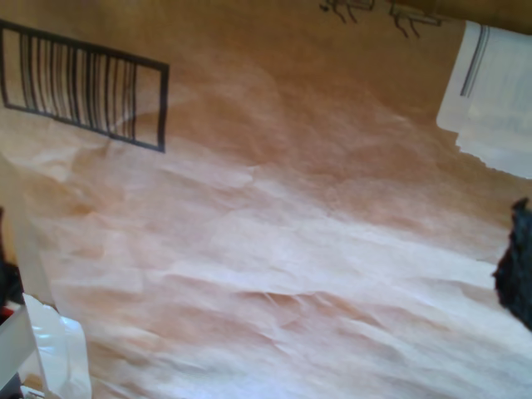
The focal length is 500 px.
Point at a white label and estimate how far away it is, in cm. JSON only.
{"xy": [495, 100], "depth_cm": 17.0}
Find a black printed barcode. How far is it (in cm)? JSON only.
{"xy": [84, 83], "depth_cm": 21.2}
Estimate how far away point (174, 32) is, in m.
0.189
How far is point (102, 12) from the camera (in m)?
0.194
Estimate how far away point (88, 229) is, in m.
0.282
